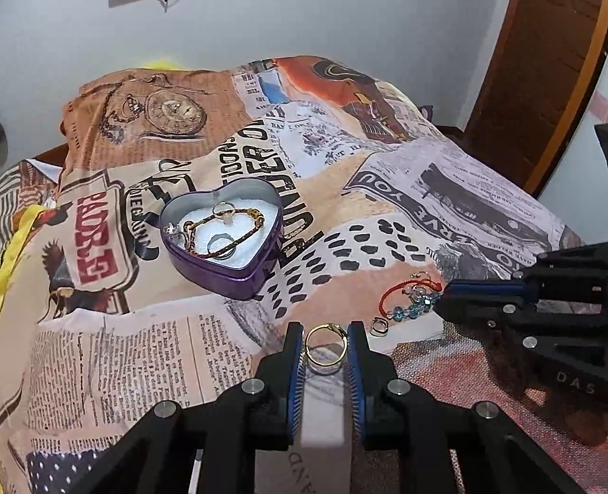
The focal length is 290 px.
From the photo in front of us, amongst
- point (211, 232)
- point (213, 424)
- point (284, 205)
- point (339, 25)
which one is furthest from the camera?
point (339, 25)

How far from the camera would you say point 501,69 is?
1.366 metres

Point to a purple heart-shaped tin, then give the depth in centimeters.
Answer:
(220,269), 18.7 centimeters

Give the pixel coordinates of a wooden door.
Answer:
[544,49]

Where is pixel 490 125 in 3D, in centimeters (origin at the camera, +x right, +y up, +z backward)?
(130.2, 88.9, -162.0)

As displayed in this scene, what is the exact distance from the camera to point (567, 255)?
125mm

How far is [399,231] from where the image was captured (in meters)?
0.206

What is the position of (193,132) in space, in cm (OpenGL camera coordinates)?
(-20.5, 21.1, -47.7)

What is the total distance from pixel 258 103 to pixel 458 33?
168.9 centimetres

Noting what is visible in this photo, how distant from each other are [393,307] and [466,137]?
2.264m

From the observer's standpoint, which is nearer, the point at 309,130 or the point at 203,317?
the point at 203,317

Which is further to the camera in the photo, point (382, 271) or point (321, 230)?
point (321, 230)

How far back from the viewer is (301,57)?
27.00 inches

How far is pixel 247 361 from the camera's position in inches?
6.64

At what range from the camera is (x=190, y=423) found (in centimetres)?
6.5

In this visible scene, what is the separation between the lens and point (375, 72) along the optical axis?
4.697ft

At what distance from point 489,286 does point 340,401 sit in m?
0.103

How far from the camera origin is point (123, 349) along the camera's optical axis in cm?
16.1

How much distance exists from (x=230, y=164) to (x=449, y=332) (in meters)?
0.269

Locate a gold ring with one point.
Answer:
(325, 346)
